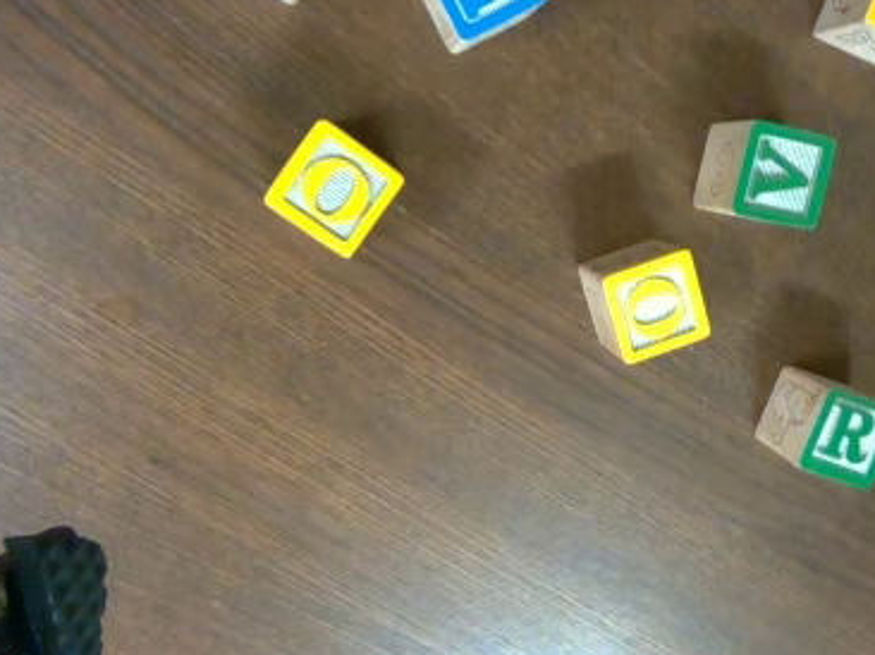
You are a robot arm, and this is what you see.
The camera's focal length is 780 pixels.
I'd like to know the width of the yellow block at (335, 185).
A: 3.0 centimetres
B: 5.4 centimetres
A
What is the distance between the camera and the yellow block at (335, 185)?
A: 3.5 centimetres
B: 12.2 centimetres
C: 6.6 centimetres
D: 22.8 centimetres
D
